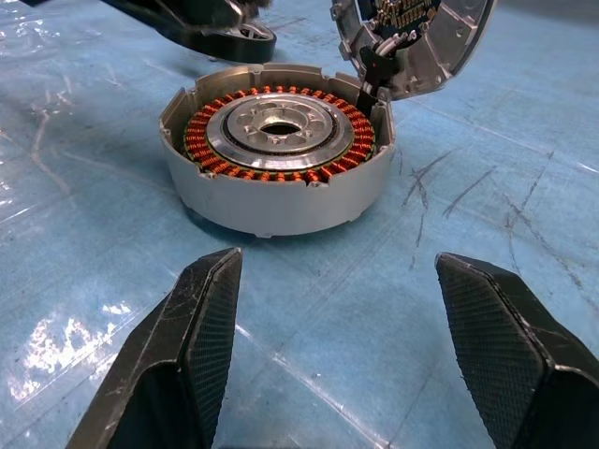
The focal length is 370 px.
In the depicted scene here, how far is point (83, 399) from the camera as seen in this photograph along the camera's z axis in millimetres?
104

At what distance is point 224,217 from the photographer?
0.447 ft

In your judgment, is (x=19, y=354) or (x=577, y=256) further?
(x=577, y=256)

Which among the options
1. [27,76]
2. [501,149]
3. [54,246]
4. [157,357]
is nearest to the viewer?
[157,357]

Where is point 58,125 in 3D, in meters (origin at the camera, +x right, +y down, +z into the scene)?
(-0.134, -0.057, 0.203)

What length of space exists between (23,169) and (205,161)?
10.4 centimetres

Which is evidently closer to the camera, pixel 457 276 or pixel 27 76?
pixel 457 276

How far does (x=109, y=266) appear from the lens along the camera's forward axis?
137 millimetres

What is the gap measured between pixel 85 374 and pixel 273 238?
78mm

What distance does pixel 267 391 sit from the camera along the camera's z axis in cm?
10.8

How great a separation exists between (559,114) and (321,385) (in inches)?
9.10

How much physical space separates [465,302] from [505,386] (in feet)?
0.073

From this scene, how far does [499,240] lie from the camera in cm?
15.2

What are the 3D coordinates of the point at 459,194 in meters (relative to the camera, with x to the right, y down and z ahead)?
(0.075, -0.016, 0.172)

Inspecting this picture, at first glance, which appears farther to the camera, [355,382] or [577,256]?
[577,256]

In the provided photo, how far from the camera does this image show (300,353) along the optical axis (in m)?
0.117

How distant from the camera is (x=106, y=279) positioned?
0.132 meters

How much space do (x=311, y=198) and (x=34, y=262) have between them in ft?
0.350

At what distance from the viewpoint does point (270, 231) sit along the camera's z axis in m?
0.136

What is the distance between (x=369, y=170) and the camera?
132 mm

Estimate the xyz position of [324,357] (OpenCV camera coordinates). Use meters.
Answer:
(0.009, 0.041, 0.116)

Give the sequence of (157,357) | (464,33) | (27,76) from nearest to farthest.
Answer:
(157,357), (464,33), (27,76)

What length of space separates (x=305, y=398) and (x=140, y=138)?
0.158 metres
